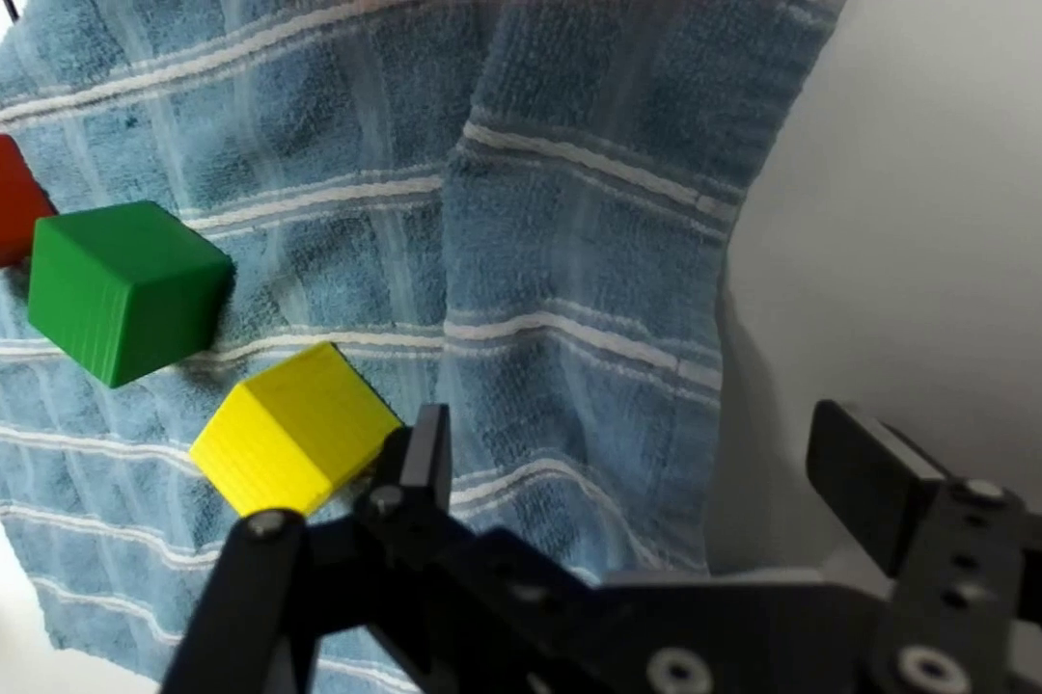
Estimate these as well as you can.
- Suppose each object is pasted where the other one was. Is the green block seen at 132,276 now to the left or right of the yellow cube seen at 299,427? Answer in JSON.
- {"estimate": "right"}
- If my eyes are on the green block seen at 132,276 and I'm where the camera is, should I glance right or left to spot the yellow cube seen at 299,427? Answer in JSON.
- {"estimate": "right"}
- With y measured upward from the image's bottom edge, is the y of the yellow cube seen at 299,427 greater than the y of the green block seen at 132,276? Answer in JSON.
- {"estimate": "no"}
